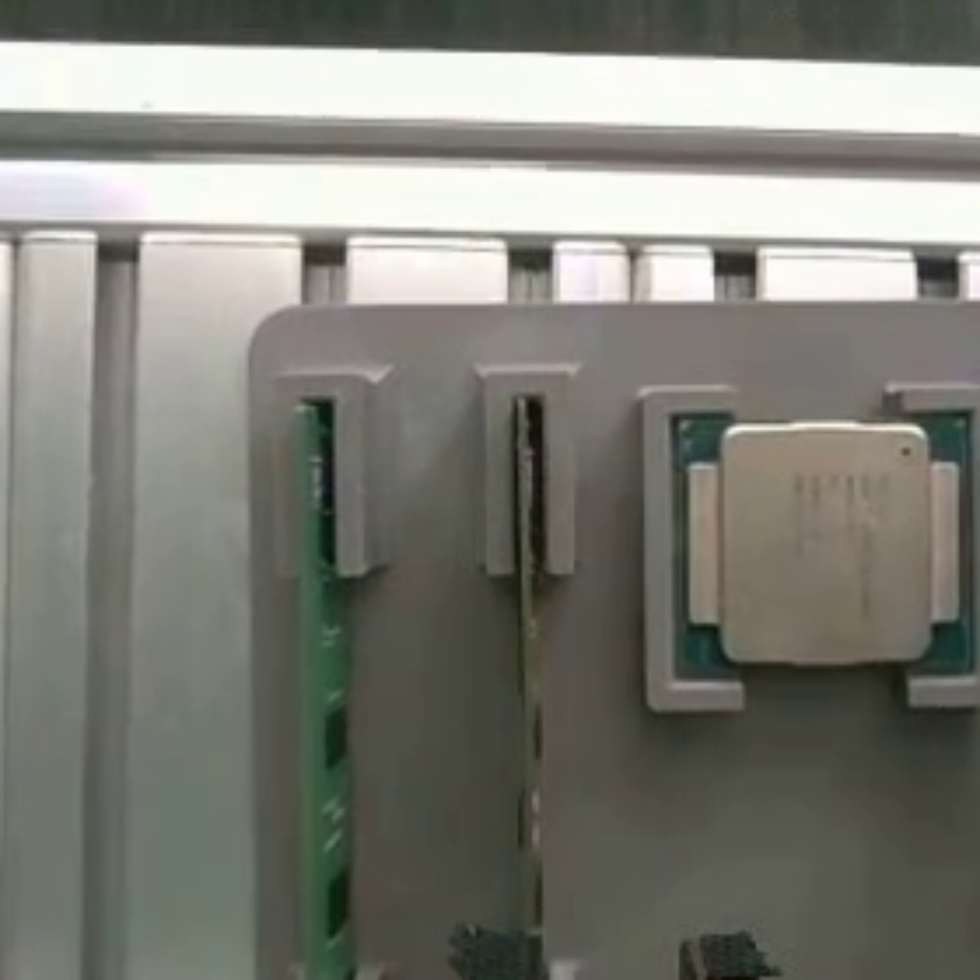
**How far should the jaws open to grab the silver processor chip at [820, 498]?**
3.8 cm

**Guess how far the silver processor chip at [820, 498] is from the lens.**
24.7 cm

